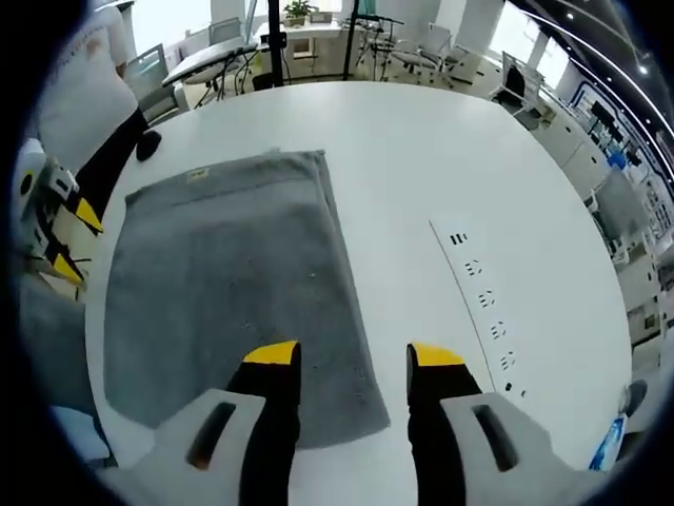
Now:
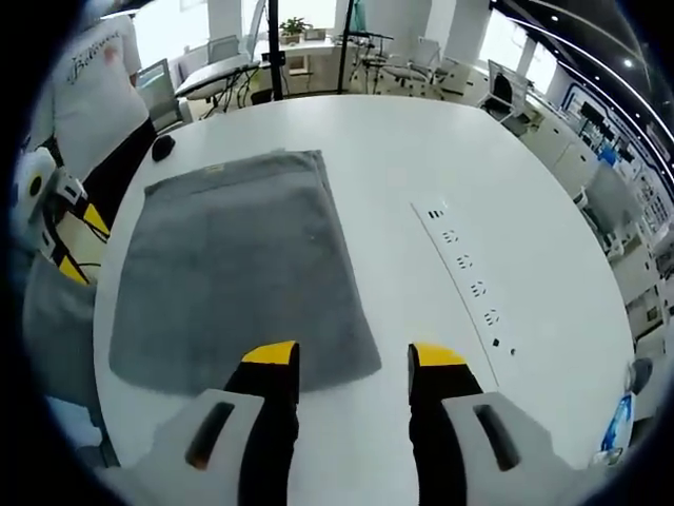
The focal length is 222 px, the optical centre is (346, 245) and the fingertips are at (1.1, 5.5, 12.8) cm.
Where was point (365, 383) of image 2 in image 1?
[371, 437]
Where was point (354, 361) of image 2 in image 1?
[359, 416]
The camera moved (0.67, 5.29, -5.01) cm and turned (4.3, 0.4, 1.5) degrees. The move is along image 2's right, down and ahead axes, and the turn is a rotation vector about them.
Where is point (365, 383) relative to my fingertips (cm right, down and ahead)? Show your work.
Match in image 1: (371, 437)
Lens distortion: too large to triangulate
Depth: about 18.6 cm
Right of the camera: about 1.9 cm
Down from the camera: about 13.4 cm
From the fingertips = (right, down, depth) - fingertips = (1.9, 13.4, 18.6) - (1.1, 5.5, 12.8) = (0.8, 7.9, 5.8) cm
Would closing now pinch that exact spot? no
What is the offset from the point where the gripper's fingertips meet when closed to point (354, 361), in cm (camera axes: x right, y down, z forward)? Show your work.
Match in image 1: (359, 416)
Lens distortion: too large to triangulate
Depth: about 19.7 cm
Right of the camera: about 0.8 cm
Down from the camera: about 11.3 cm
From the fingertips = (right, down, depth) - fingertips = (0.8, 11.3, 19.7) - (1.1, 5.5, 12.8) = (-0.3, 5.8, 6.9) cm
Would closing now pinch that exact spot? no
